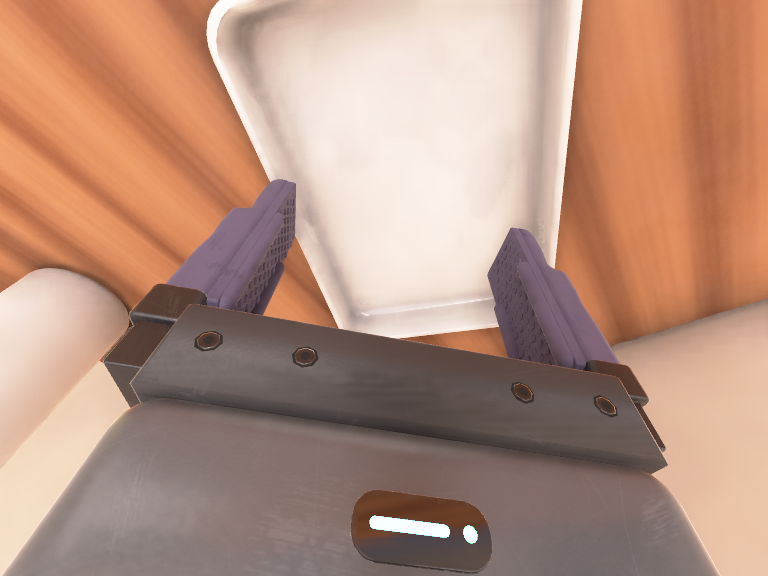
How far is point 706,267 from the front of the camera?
0.655ft

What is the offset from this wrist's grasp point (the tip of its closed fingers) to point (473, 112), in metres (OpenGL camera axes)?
(0.034, 0.055, 0.001)

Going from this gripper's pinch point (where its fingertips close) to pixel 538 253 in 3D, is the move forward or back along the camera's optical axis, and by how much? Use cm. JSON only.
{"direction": "back", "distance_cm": 2.0}

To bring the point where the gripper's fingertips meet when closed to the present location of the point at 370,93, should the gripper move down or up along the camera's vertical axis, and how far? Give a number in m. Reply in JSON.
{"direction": "up", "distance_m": 0.062}

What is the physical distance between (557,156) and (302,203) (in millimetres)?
123

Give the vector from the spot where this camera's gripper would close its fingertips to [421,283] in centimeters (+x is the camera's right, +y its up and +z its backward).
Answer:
(1.8, -2.3, -6.5)

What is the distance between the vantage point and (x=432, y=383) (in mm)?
63

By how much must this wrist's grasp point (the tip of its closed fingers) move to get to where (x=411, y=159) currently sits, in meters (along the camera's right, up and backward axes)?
(0.007, 0.039, -0.014)

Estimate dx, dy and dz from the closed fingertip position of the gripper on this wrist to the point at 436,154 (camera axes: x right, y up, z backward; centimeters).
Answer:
(1.9, 4.1, -1.2)

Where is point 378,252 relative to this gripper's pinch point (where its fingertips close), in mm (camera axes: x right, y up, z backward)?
(-11, -4, -51)

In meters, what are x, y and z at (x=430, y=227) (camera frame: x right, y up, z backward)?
(0.027, 0.035, -0.189)

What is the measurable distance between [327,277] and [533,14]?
0.500 feet

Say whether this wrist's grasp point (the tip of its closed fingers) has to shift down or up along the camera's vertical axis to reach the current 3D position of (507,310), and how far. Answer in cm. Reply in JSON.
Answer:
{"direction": "down", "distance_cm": 3.5}

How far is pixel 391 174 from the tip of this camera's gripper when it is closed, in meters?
0.039

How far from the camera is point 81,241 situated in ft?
0.707

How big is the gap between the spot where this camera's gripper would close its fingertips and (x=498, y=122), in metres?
0.069

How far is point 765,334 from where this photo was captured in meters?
0.201

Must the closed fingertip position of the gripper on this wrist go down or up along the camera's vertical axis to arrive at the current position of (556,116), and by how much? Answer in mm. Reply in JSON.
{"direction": "up", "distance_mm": 43}

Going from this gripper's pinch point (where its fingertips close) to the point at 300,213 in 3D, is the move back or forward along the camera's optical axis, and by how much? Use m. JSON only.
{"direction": "forward", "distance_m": 0.021}

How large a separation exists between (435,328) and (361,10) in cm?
16.4
